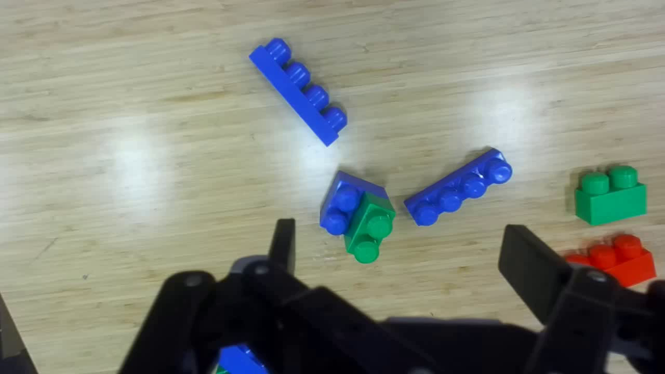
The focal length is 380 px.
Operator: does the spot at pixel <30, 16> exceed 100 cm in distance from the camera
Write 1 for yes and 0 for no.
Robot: 0
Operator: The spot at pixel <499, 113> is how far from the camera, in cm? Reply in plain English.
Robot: The distance between the lens and the spot at pixel <499, 113> is 45.6 cm.
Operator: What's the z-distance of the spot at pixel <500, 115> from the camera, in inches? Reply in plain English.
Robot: The camera is separated from the spot at pixel <500, 115> by 18.0 in.
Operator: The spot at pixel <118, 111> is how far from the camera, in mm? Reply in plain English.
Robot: The camera sees the spot at pixel <118, 111> at a depth of 444 mm.
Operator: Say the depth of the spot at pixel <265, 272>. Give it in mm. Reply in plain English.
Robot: Measured from the camera, the spot at pixel <265, 272> is 112 mm away.
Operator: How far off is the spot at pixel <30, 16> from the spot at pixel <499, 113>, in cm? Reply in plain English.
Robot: The actual distance between the spot at pixel <499, 113> and the spot at pixel <30, 16> is close to 53.1 cm.
